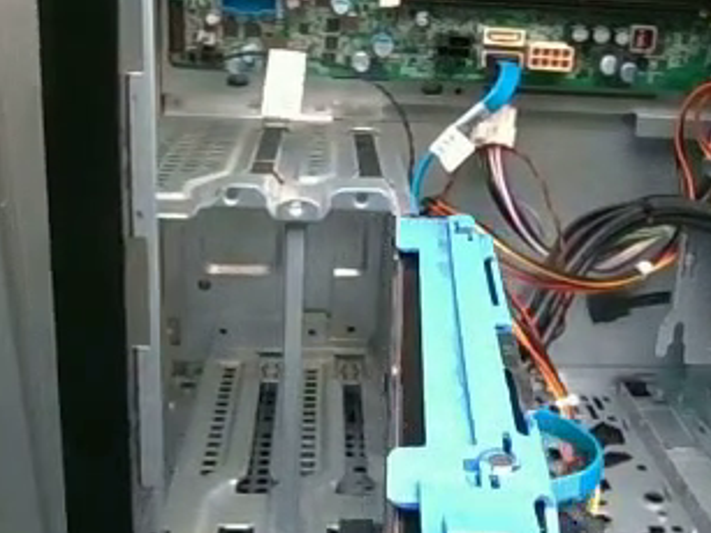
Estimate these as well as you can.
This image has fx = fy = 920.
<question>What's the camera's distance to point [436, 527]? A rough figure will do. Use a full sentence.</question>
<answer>The distance between the camera and point [436, 527] comes out to 13 centimetres.</answer>
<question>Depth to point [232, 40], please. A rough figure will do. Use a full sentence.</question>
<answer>The distance between the camera and point [232, 40] comes out to 38 centimetres.</answer>
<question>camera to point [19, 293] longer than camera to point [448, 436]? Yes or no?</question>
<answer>yes</answer>
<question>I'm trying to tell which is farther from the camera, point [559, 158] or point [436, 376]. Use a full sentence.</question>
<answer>Comparing point [559, 158] with point [436, 376], the object at greater depth is point [559, 158].</answer>
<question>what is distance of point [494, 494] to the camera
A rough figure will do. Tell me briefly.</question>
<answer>Point [494, 494] lies at roughly 13 centimetres from the camera.</answer>
